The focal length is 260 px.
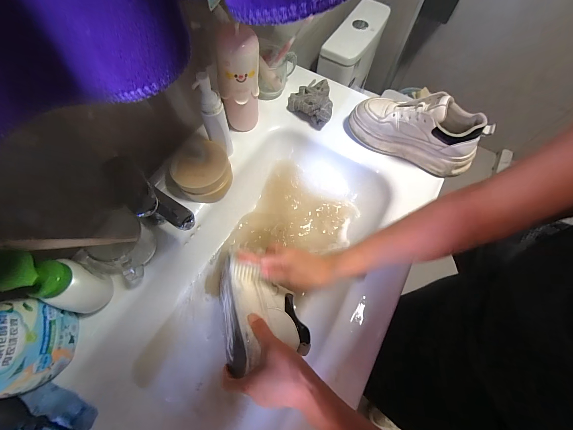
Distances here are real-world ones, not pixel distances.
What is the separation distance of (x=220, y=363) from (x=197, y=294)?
0.136 metres

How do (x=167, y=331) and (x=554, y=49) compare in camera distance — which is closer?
(x=167, y=331)

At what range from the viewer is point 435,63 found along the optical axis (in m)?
1.323

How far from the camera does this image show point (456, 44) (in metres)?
1.218

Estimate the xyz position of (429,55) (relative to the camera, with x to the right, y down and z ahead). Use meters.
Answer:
(0.713, -0.797, 1.277)

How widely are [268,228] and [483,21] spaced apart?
134.5 cm

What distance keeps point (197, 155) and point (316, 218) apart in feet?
0.968

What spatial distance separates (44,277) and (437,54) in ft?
5.472

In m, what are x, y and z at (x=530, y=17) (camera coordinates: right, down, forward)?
(1.035, -0.837, 1.084)

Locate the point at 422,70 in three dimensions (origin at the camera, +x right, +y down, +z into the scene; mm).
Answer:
(724, -771, 1361)

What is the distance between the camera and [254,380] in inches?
12.57

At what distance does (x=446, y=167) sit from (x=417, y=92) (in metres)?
1.034

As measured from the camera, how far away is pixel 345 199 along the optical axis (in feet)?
2.007

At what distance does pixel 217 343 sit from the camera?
0.487m

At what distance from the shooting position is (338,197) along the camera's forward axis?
61.7 cm

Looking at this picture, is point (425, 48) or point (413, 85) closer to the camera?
point (425, 48)

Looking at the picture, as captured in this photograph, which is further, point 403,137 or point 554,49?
point 554,49

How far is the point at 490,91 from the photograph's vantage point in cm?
142.6

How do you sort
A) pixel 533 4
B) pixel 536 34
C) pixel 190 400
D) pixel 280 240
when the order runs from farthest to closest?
1. pixel 536 34
2. pixel 533 4
3. pixel 280 240
4. pixel 190 400

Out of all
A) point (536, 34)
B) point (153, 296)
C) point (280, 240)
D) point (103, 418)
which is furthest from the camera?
point (536, 34)

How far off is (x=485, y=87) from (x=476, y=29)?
38.9 centimetres

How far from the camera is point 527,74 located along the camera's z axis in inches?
51.71

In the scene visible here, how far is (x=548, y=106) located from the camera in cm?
139.3
